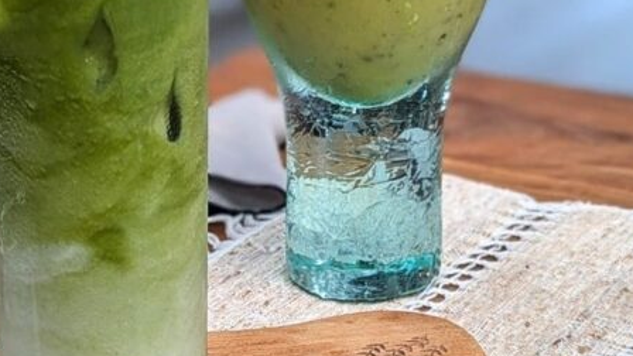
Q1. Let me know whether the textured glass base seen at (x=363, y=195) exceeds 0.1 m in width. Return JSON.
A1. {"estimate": false}

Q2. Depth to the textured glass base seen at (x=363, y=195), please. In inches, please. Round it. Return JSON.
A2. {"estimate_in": 29}

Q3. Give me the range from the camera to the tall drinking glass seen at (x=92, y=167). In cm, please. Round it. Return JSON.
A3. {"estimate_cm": 61}

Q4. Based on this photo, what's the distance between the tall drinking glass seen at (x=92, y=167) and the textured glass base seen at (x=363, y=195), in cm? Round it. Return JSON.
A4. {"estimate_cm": 15}

